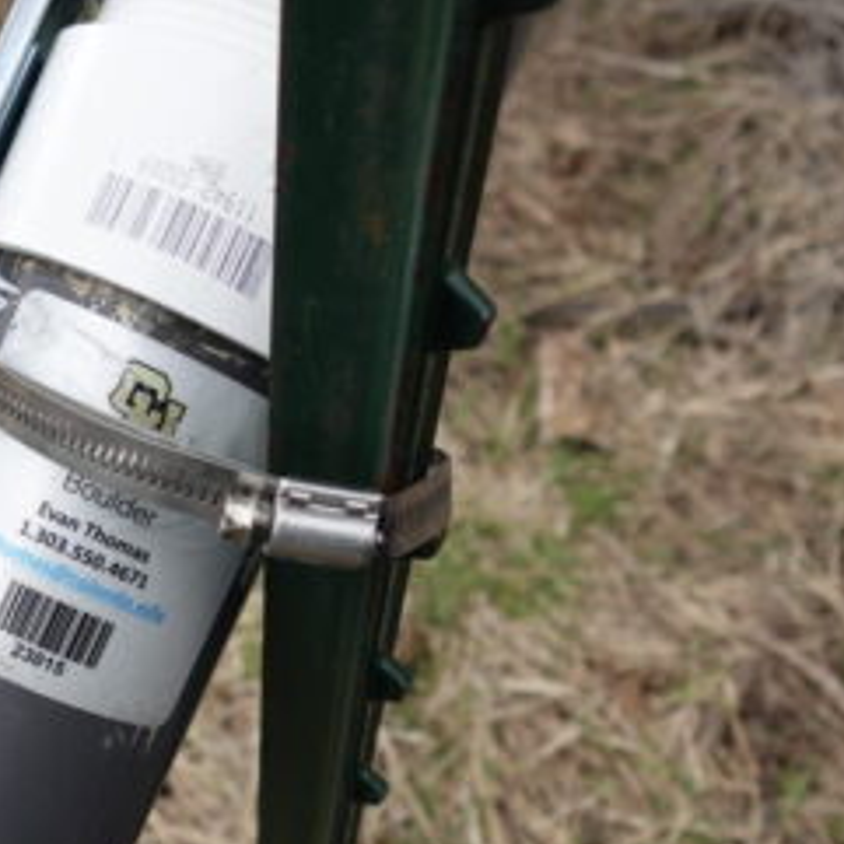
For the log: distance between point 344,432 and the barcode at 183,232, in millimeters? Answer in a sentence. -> Measured point to point, point 344,432 and the barcode at 183,232 are 49 mm apart.
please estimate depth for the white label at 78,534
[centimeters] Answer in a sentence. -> The camera sees the white label at 78,534 at a depth of 41.6 cm.
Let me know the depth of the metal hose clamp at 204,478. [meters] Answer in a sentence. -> The metal hose clamp at 204,478 is at a depth of 0.401 m.
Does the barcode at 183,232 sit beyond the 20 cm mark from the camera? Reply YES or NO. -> YES
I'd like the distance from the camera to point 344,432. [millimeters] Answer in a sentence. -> From where the picture was taken, point 344,432 is about 395 mm away.
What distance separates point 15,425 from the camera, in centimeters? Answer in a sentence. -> The estimated depth of point 15,425 from the camera is 41.0 cm.
